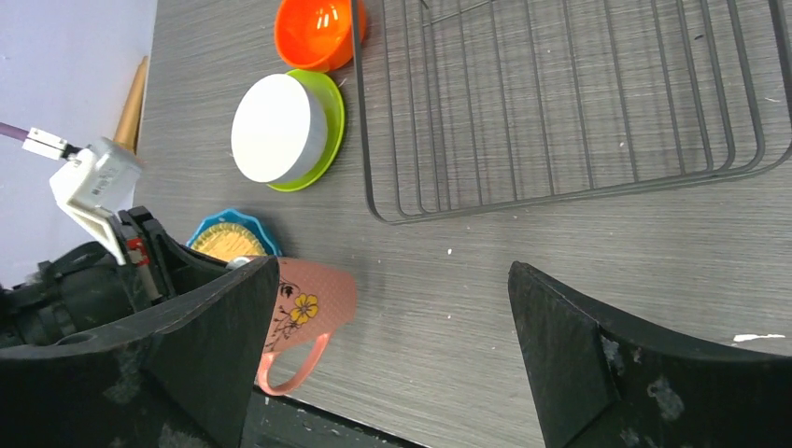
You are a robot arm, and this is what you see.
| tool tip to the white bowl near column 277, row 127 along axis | 0.269 m |
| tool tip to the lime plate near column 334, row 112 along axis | 0.306 m |
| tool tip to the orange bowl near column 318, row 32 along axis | 0.384 m |
